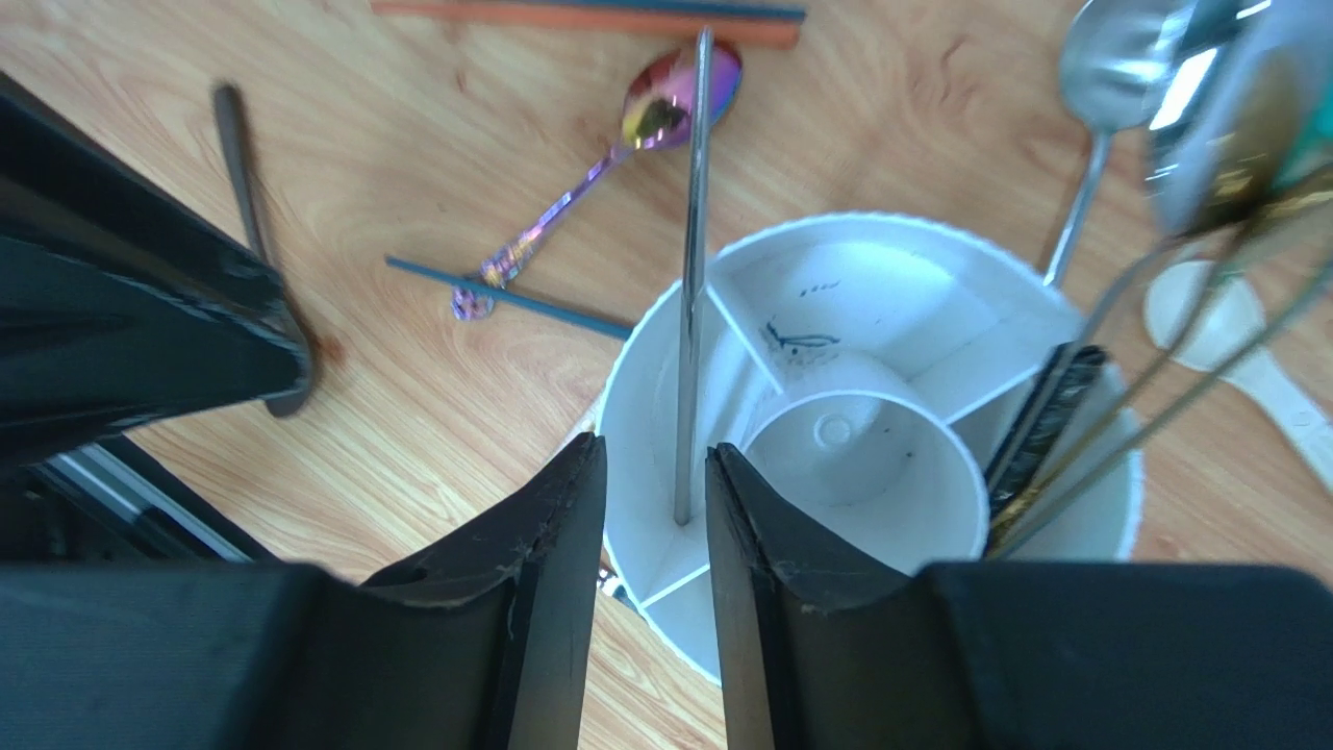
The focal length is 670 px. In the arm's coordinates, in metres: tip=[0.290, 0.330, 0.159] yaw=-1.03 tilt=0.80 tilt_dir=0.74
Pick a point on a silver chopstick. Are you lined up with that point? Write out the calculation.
Silver chopstick: pixel (694, 281)
Where the gripper would land if it went straight down: (726, 380)
Offset right in the picture ≈ 0.001 m
Offset up in the picture ≈ 0.039 m
Picture right, in the arm's axes = (cos(yaw), sin(yaw)) = (cos(-1.03), sin(-1.03)) = (0.515, -0.857)
Picture up, in the arm's axes = (-sin(yaw), cos(yaw)) = (0.857, 0.515)
Move = offset right × picture right + offset up × picture up = 0.001 × (0.515, -0.857) + 0.039 × (0.857, 0.515) = (0.034, 0.019) m
New position = tip + move = (0.290, 0.330) + (0.034, 0.019) = (0.324, 0.349) m
Distance to move = √(0.034² + 0.019²) = 0.039 m
Lined up (within 0.02 m)? 0.039 ≥ 0.02, so no
